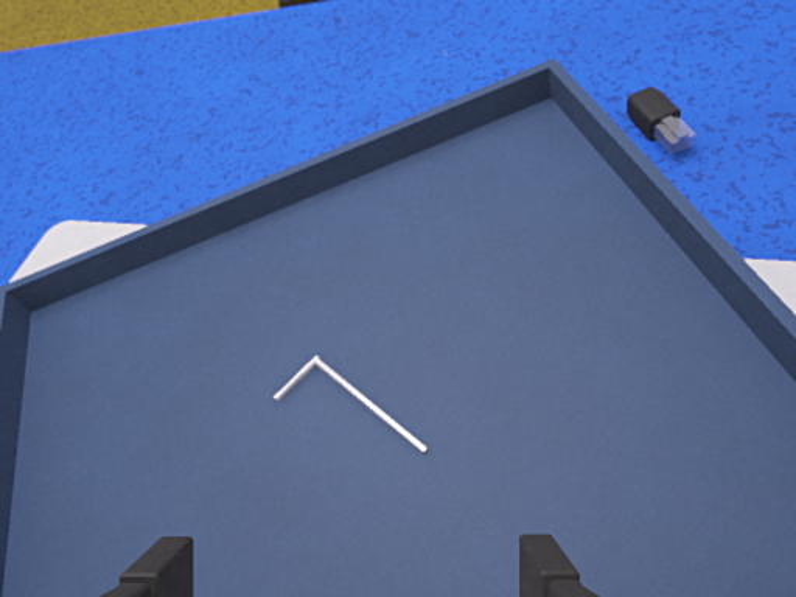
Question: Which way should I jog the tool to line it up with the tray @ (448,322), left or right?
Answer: right

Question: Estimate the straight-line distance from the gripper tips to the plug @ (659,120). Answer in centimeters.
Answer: 25.4 centimeters

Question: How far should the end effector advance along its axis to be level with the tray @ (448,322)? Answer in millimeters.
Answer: 137 millimeters

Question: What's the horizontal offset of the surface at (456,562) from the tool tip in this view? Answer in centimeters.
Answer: 2.8 centimeters right

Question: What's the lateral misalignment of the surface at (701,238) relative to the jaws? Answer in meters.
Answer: 0.125 meters right

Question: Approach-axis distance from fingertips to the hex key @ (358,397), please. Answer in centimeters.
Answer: 12.4 centimeters

